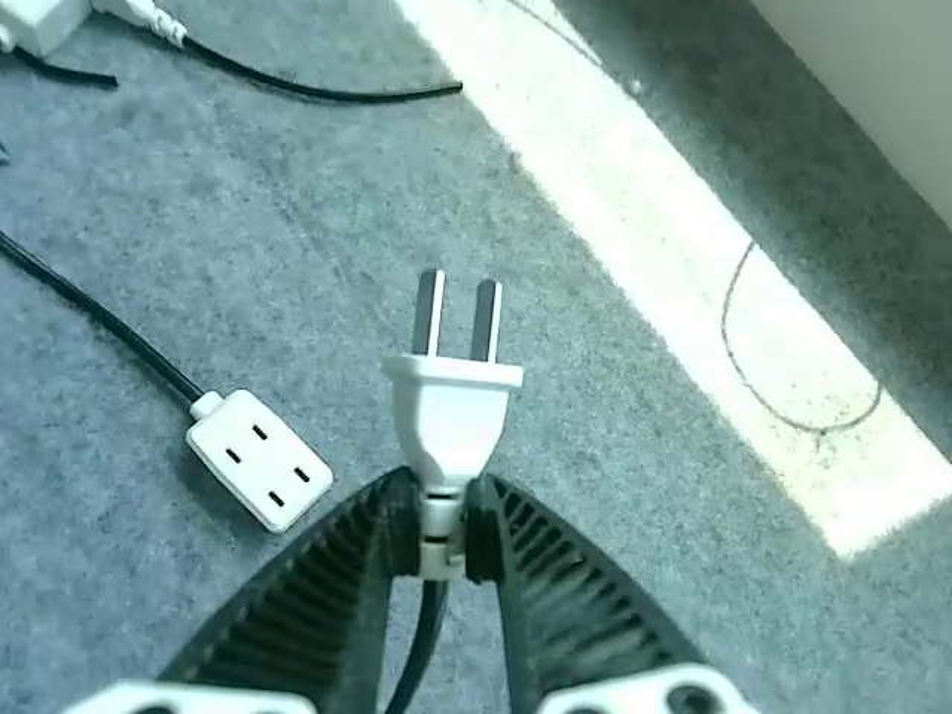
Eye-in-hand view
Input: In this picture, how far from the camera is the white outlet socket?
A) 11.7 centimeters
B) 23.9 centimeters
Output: B
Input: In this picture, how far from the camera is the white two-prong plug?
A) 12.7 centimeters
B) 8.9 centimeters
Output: A
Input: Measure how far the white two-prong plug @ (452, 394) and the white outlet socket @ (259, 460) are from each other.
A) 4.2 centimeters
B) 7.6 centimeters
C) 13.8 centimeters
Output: C
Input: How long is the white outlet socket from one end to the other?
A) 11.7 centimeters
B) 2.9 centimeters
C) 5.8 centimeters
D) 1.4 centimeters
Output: C
